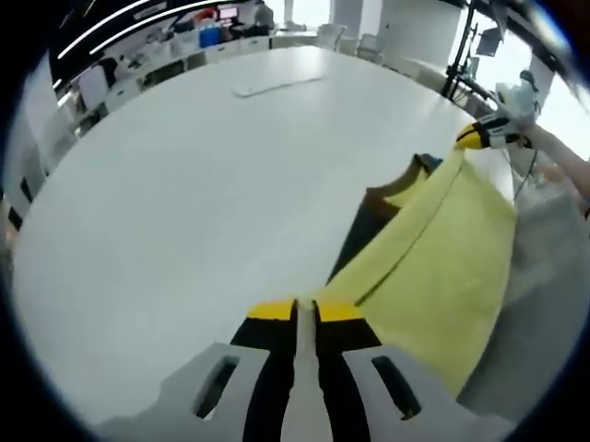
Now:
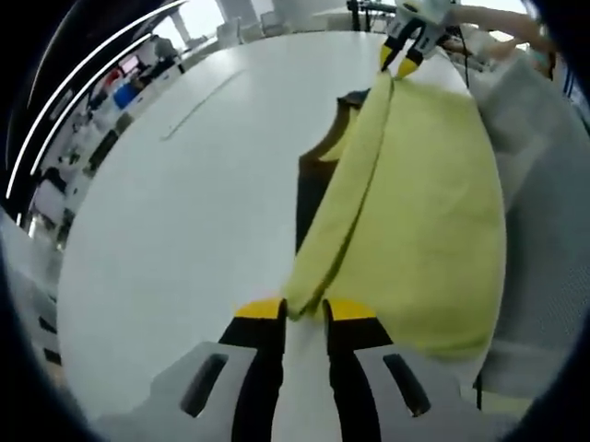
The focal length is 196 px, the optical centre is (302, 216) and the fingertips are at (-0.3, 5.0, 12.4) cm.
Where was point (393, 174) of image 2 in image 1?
[434, 244]
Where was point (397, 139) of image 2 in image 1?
[448, 216]
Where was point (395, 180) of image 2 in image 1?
[434, 250]
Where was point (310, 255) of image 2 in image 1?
[346, 280]
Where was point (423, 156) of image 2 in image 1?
[461, 240]
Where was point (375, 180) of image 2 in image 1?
[420, 242]
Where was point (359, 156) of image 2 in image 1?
[416, 215]
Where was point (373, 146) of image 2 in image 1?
[429, 212]
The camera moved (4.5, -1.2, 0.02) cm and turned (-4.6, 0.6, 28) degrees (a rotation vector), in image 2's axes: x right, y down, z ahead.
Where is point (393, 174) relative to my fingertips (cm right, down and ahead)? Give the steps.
Match in image 1: (434, 244)
Lens distortion: too large to triangulate
Estimated depth ≈ 17.4 cm
Right of the camera ≈ 8.8 cm
Down from the camera ≈ -4.1 cm
From the fingertips = (right, down, depth) - fingertips = (8.8, -4.1, 17.4) - (-0.3, 5.0, 12.4) = (9.1, -9.1, 5.0) cm
Between the fingers? no
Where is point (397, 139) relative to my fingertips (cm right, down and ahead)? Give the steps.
Match in image 1: (448, 216)
Lens distortion: too large to triangulate
Estimated depth ≈ 19.2 cm
Right of the camera ≈ 10.8 cm
Down from the camera ≈ -8.8 cm
From the fingertips = (right, down, depth) - fingertips = (10.8, -8.8, 19.2) - (-0.3, 5.0, 12.4) = (11.1, -13.8, 6.8) cm
Between the fingers? no
